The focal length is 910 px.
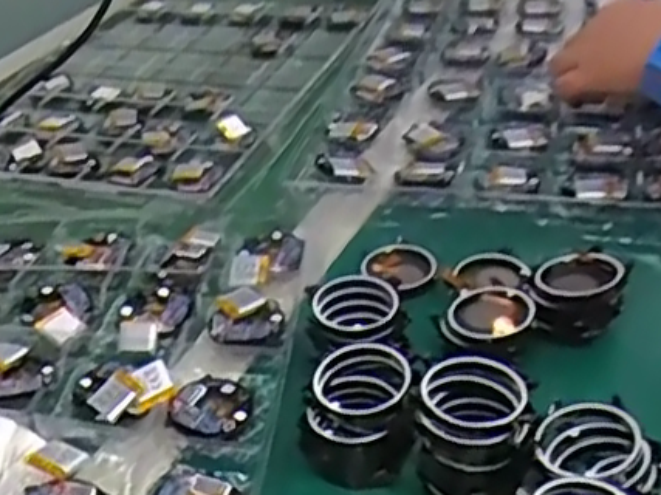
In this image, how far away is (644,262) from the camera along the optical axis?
0.57 m

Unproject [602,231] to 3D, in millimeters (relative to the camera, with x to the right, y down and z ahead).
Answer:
(170, -10, 580)

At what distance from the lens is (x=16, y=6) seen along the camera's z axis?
45.45 inches

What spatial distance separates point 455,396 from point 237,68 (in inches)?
20.09

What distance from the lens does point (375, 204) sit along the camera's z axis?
2.008 ft

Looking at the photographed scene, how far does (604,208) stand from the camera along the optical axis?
58.7 cm

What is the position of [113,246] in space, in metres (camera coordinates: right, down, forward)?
(-0.144, -0.001, 0.600)

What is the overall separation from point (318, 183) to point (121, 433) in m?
0.25

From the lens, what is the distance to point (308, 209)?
61.9 centimetres

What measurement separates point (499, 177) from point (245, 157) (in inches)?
7.54

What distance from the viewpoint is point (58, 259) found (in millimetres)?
583

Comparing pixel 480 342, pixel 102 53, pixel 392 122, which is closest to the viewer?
pixel 480 342

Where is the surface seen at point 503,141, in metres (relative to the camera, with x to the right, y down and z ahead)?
(0.127, -0.078, 0.675)

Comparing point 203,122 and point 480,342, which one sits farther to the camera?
point 203,122

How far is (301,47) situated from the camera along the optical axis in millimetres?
877

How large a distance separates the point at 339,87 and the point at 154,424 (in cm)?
41.2

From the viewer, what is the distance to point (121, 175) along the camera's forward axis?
2.310 ft

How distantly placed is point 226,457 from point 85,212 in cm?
27.6

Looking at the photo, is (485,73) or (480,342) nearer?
(480,342)

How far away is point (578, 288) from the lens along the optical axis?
19.25 inches

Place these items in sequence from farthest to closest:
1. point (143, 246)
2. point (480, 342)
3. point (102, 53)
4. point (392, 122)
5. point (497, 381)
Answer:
point (102, 53)
point (392, 122)
point (143, 246)
point (480, 342)
point (497, 381)

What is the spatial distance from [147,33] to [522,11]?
380 millimetres

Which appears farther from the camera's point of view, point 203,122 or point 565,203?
point 203,122
